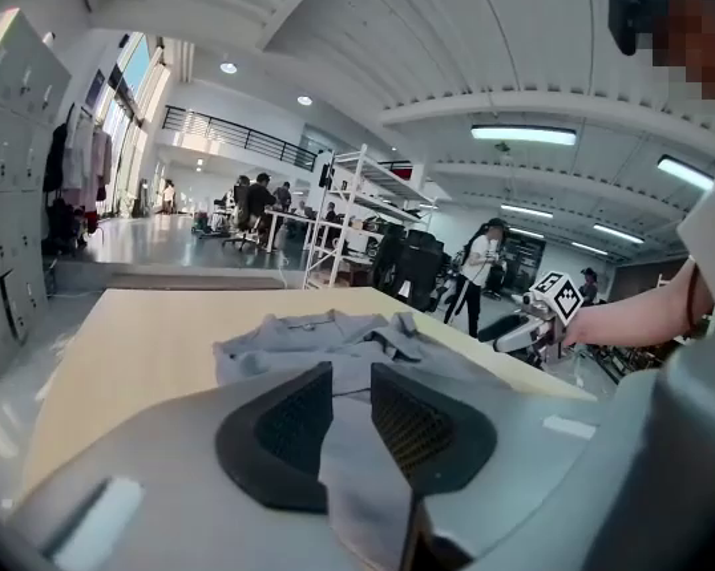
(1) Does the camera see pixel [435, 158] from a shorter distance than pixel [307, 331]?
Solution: No.
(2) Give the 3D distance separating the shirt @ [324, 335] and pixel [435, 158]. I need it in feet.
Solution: 14.7
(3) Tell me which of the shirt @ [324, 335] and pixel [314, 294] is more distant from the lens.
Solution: pixel [314, 294]
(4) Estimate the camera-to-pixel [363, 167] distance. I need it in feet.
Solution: 7.6
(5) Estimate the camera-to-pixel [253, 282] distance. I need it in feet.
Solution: 7.0
